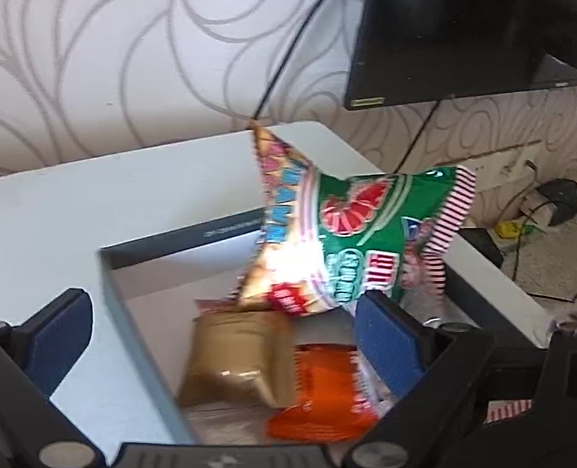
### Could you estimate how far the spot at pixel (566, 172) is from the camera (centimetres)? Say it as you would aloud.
One hundred seventeen centimetres

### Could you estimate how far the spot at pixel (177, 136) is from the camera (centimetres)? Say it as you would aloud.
Fifty-five centimetres

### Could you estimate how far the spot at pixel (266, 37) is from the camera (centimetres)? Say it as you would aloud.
Fifty-three centimetres

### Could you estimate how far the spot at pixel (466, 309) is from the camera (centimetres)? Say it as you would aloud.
Twenty-eight centimetres

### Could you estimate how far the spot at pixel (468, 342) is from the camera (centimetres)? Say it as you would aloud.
Eleven centimetres

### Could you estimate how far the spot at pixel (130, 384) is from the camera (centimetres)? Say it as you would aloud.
Twenty-five centimetres

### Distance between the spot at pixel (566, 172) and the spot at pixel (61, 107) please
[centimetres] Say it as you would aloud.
One hundred fourteen centimetres

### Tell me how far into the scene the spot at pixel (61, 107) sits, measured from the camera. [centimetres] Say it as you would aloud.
Forty-six centimetres

